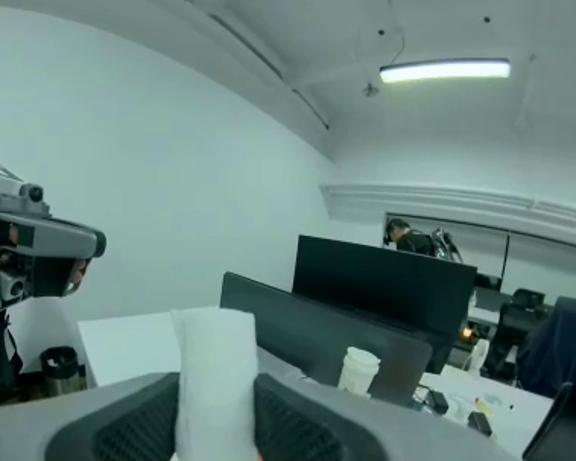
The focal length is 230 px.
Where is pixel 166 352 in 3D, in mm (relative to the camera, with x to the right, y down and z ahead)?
(-403, 421, 644)

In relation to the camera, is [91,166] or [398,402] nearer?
[398,402]

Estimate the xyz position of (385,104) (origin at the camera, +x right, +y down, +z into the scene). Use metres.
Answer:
(1.514, -1.875, 3.341)

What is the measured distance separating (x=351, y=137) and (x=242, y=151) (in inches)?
91.94

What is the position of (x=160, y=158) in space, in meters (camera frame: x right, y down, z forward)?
(-0.937, -0.576, 1.548)

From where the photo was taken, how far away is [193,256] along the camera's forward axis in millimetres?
1826

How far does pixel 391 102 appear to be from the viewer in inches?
128.87

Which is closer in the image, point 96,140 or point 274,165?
point 96,140

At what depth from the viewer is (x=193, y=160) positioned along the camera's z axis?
5.907 ft

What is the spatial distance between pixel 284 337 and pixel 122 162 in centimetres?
151.5

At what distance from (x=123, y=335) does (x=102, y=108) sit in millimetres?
1498

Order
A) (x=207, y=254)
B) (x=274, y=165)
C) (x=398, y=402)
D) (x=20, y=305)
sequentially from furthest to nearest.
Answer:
1. (x=274, y=165)
2. (x=207, y=254)
3. (x=20, y=305)
4. (x=398, y=402)

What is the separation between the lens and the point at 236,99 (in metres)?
2.203

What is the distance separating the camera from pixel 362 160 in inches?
147.35

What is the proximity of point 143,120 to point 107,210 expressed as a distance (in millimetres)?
735

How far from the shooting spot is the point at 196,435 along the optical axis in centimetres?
7.2

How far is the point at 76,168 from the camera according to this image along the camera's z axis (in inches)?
41.21

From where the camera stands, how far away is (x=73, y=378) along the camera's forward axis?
32.70 inches

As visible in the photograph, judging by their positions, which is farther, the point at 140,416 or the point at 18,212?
the point at 18,212

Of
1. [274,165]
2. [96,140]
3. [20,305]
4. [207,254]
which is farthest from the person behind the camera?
[274,165]

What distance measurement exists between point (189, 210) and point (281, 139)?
5.298ft

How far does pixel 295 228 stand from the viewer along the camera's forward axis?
3146 millimetres

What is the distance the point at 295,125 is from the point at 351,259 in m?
2.867
